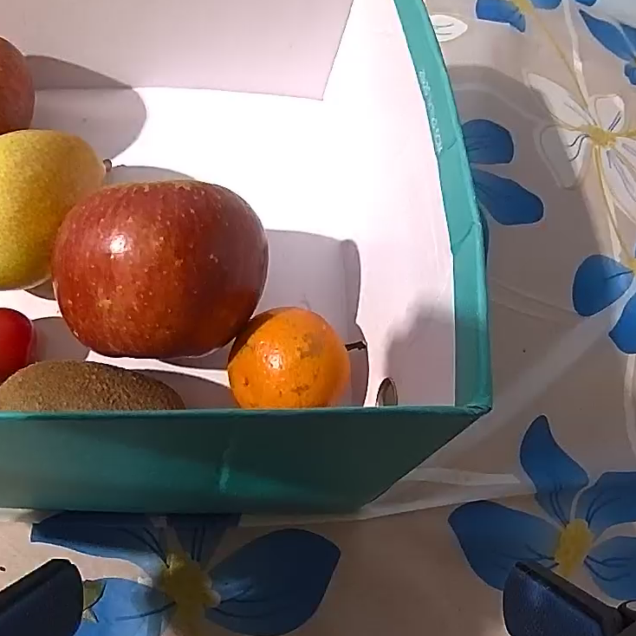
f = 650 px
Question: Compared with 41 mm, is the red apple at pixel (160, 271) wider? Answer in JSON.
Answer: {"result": true}

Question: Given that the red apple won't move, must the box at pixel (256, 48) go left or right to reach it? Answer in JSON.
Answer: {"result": "left"}

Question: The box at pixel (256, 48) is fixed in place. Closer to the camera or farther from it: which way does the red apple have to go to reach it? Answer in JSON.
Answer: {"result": "farther"}

